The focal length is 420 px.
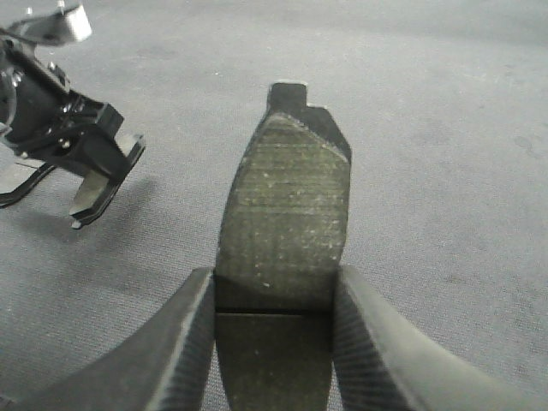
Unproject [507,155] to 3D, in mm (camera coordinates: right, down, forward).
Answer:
(270, -43, 491)

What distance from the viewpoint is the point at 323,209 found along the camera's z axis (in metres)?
0.109

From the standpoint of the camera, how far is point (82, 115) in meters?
0.355

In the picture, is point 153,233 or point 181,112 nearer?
point 153,233

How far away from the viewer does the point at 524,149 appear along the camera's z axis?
1.639 ft

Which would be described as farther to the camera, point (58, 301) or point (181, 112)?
point (181, 112)

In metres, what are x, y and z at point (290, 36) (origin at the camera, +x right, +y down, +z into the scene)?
(0.031, -0.274, 0.745)

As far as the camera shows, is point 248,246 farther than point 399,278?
No

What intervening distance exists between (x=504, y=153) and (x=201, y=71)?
429mm

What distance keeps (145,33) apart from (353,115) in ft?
1.377

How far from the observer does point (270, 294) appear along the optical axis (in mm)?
114

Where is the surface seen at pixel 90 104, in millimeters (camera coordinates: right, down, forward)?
(-155, -75, 361)

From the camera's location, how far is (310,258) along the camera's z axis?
0.111 metres

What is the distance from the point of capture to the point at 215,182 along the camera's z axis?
0.455 meters

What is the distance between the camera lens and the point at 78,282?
14.32 inches

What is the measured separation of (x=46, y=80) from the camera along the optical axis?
33.9 cm

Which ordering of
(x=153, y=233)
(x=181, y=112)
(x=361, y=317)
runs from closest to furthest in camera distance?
(x=361, y=317) < (x=153, y=233) < (x=181, y=112)

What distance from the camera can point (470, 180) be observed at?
0.459 meters

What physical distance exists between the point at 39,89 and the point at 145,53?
38.2 cm

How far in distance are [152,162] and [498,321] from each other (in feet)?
1.219

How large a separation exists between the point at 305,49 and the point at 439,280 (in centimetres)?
47.3

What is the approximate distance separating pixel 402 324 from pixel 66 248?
1.230 feet

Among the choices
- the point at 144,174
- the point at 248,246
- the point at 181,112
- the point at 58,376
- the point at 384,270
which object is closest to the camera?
the point at 248,246
